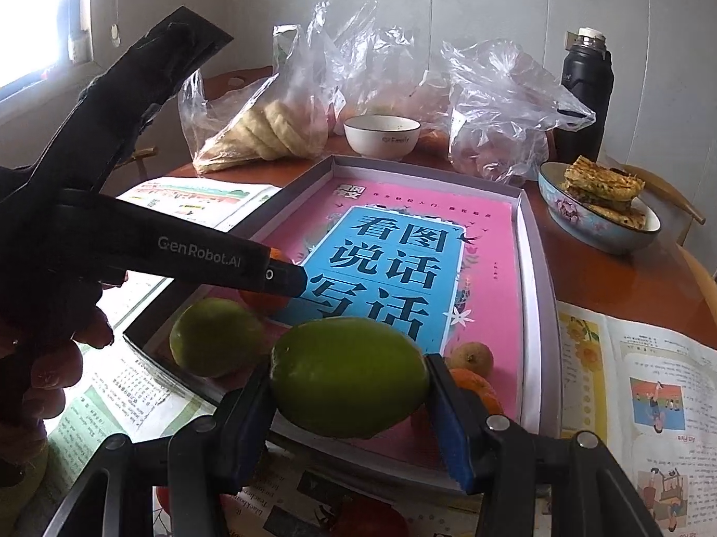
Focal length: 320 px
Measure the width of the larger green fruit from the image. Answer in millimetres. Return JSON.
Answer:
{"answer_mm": 51}
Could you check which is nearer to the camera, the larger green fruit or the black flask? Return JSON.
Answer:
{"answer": "larger green fruit"}
